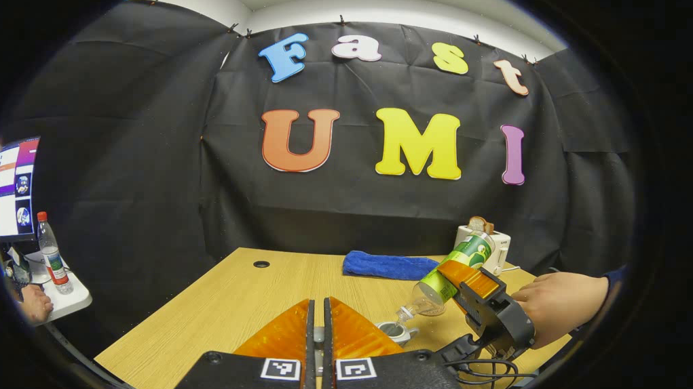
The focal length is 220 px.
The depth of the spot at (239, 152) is 77 cm.
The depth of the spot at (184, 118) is 64 cm.
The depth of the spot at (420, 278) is 57 cm.
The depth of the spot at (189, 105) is 66 cm.
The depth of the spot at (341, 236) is 77 cm.
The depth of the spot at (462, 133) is 77 cm.
